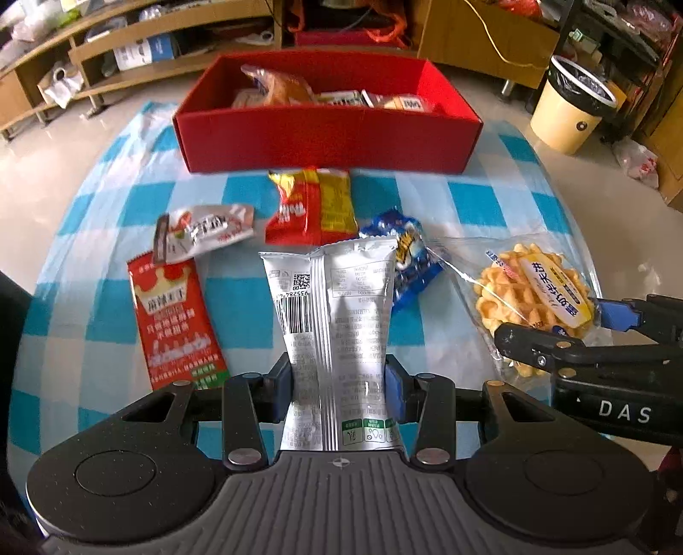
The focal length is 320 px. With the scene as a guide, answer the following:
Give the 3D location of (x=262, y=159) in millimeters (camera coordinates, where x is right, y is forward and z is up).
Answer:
(-73, 277, 121)

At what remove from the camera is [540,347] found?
0.126m

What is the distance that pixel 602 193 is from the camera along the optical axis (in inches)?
29.64

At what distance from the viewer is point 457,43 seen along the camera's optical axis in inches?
26.07

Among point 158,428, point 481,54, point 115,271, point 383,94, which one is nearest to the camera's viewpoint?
point 158,428

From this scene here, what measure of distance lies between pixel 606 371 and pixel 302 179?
0.239 metres

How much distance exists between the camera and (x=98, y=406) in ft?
0.588

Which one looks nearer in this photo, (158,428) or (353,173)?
(158,428)

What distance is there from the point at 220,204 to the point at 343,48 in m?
0.785

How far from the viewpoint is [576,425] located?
6.0 cm

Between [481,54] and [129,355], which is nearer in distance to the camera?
[129,355]

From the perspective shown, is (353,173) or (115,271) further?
(353,173)

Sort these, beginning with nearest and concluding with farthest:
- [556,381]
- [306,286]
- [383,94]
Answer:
[556,381] < [306,286] < [383,94]

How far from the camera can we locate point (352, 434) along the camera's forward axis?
12.5cm

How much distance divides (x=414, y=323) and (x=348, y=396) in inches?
4.57

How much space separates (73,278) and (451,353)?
33.7 centimetres

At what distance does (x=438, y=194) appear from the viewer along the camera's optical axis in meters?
0.293

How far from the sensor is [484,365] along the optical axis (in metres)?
0.221

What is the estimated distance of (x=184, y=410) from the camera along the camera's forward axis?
75 millimetres

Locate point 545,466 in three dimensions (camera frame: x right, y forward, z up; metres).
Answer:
(0.043, 0.049, -0.037)

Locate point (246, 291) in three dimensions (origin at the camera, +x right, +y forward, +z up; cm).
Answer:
(-7.0, 23.1, -0.2)

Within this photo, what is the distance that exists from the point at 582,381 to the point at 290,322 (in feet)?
0.389

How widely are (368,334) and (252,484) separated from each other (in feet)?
0.308
